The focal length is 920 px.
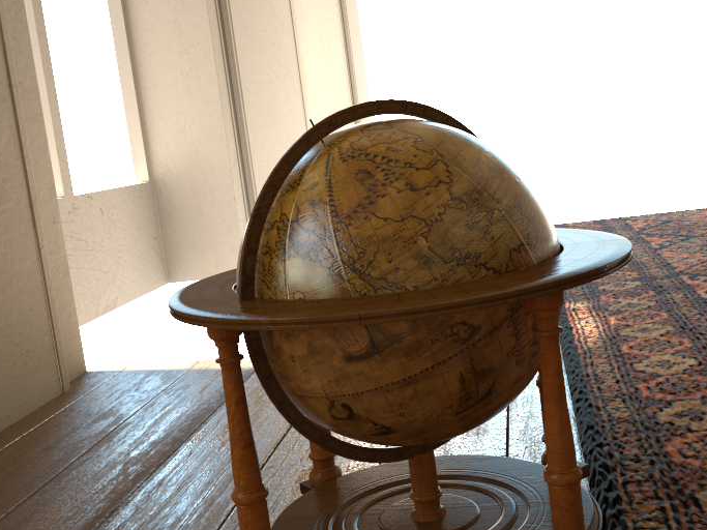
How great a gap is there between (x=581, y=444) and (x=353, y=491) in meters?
1.21

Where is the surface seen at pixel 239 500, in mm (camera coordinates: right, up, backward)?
(-284, -587, -2310)

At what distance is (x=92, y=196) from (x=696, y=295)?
5.44 metres

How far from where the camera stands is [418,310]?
196cm

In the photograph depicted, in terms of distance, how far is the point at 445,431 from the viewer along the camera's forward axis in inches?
93.5

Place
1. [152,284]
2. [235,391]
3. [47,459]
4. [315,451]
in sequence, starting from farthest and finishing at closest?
[152,284], [47,459], [315,451], [235,391]

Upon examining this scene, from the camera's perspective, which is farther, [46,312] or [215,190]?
[215,190]

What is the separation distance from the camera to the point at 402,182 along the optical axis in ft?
7.26

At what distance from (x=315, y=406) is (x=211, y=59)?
7911 mm

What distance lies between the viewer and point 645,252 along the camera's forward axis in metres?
7.96

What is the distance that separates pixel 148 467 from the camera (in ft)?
13.7

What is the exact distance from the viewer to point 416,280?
2141 millimetres

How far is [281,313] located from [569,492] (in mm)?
804

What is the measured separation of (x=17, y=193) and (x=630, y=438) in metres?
3.78

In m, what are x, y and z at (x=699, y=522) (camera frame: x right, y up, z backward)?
(1.08, -0.80, -2.87)

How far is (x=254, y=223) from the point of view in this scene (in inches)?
90.9

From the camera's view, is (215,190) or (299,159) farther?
(215,190)

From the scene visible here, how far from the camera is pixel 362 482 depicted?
3.00 metres

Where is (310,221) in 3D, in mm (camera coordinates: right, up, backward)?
(-106, 107, -2237)

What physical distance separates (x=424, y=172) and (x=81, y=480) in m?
2.61

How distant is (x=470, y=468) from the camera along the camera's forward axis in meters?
3.00

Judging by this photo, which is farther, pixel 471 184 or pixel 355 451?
pixel 355 451

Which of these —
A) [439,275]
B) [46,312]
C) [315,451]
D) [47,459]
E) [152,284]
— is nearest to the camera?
[439,275]
